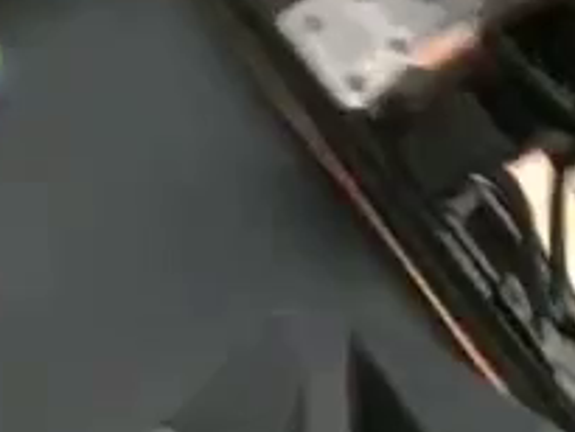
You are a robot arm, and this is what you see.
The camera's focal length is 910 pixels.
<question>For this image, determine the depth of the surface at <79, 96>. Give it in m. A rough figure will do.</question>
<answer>0.30</answer>
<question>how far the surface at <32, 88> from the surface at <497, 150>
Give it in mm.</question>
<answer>182</answer>
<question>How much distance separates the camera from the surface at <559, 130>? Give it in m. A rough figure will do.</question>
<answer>0.35</answer>
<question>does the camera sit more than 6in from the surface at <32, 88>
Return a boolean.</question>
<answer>true</answer>
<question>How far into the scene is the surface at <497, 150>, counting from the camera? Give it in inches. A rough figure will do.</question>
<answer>14</answer>
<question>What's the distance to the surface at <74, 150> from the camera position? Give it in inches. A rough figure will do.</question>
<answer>12</answer>
